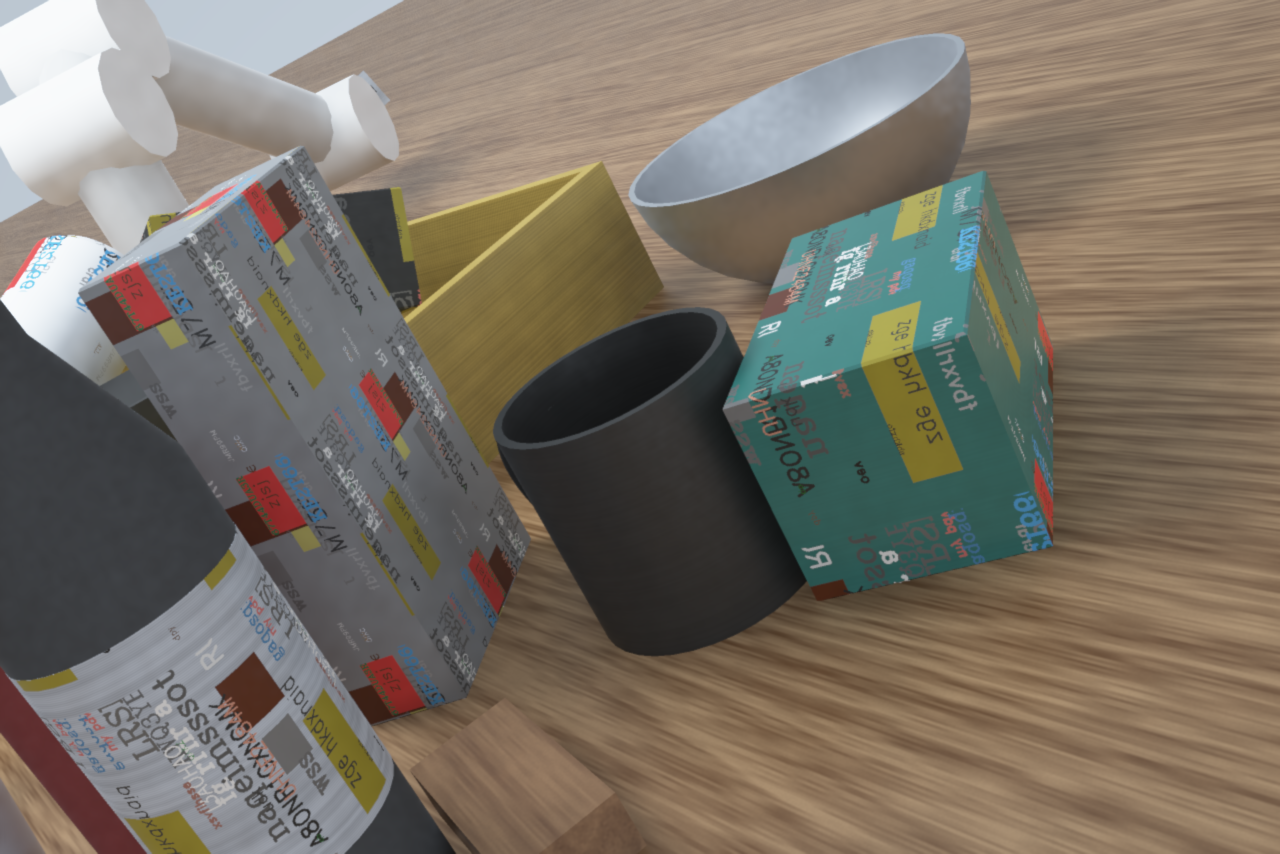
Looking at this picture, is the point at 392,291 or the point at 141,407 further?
the point at 141,407

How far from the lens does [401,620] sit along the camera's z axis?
0.441m

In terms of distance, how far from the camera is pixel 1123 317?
1.560 ft

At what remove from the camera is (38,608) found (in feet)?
0.963

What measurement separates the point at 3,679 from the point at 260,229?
0.152m

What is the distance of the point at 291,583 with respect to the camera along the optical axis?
17.37 inches

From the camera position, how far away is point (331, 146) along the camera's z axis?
4.162 ft

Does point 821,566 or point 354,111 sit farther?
point 354,111

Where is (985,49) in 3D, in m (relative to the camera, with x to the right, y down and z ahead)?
(0.214, -0.234, 0.861)

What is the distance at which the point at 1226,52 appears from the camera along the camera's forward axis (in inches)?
25.92

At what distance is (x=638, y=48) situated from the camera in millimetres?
1522

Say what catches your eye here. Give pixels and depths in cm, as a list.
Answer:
- box (902,394): 36.7 cm

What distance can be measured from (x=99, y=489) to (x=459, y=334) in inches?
13.14

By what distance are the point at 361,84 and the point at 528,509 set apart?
0.844m

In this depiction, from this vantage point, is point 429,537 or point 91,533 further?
point 429,537

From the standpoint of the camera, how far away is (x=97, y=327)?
2.675ft

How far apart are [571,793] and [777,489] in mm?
102

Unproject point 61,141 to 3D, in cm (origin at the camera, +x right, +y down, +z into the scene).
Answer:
(-41.7, -20.6, 100.1)
